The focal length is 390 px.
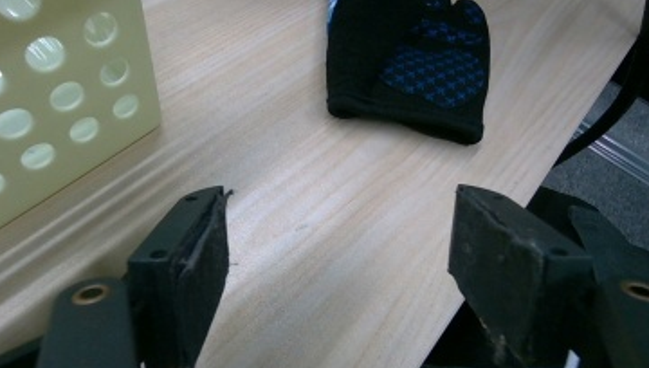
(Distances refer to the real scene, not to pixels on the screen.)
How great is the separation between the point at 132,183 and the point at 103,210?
0.01 meters

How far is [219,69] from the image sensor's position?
6.81 inches

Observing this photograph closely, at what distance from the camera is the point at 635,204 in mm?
1026

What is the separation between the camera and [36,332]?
0.11 meters

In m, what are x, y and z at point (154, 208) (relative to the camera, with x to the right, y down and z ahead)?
(-0.059, 0.008, 0.134)

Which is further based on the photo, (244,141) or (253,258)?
(244,141)

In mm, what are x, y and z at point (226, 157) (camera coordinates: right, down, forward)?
(-38, -10, 150)

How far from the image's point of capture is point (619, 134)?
1168mm

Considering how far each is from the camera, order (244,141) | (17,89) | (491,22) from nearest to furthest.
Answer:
(17,89) < (244,141) < (491,22)

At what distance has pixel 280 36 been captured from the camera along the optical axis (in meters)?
0.19

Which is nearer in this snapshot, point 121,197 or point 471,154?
point 121,197

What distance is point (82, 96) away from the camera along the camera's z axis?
11.0 cm

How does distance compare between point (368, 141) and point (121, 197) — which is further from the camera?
point (368, 141)

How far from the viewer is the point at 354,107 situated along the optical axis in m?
0.16

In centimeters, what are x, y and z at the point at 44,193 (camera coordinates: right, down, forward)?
(-9.2, 0.3, 12.4)

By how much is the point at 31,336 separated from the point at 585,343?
0.439 ft

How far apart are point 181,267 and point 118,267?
6.8cm

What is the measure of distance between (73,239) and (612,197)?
1.22 m

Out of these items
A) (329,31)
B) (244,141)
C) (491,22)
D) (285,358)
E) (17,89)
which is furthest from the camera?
(491,22)

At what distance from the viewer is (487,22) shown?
0.23 m

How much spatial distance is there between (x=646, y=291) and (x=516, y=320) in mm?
20

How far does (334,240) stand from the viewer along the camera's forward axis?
140 mm
